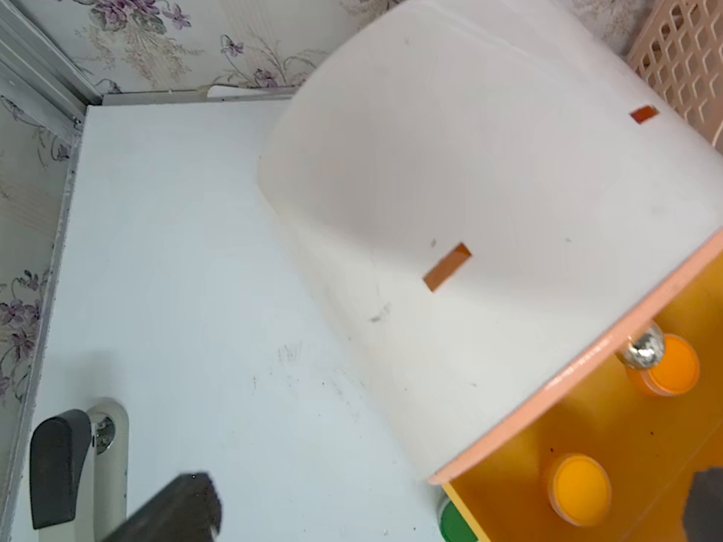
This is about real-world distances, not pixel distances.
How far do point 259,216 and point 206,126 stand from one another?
106mm

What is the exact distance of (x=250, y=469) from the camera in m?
0.428

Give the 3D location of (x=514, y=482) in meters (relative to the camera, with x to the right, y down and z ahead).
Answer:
(0.095, 0.120, 0.305)

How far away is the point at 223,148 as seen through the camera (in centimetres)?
50.1

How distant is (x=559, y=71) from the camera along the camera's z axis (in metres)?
0.210

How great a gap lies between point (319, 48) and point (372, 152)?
31.9 cm

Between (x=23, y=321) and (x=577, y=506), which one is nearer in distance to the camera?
(x=577, y=506)

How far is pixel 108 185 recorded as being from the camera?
506 mm

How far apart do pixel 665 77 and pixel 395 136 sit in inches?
13.07

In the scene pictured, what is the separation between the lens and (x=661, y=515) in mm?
279

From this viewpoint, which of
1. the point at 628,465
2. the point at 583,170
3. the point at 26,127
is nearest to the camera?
the point at 583,170

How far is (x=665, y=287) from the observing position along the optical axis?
0.566 feet

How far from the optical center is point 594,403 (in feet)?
1.013

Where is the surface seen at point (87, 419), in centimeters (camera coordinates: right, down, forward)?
(-19.0, 9.6, 41.4)

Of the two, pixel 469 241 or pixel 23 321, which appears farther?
pixel 23 321

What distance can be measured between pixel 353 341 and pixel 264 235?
27.4 cm

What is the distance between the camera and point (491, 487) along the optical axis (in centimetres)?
30.7

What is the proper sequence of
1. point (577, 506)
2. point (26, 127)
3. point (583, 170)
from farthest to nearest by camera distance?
point (26, 127)
point (577, 506)
point (583, 170)

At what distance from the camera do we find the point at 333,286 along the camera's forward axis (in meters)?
0.222

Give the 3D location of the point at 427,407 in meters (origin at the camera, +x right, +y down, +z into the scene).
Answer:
(0.028, 0.050, 0.204)

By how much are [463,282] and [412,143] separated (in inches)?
2.36

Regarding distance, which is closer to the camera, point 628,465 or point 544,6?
point 544,6

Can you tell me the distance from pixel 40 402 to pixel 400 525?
0.300m
